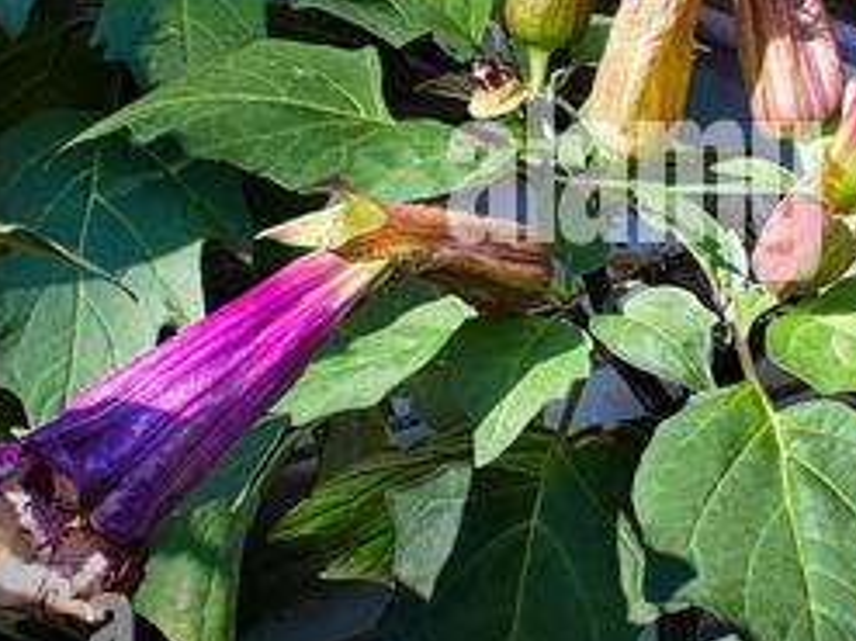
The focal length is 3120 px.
### Tell me the distance from the viewpoint to the green leaf @ x=310, y=123. A rough figure will do. Spell it out.
eighty-nine centimetres

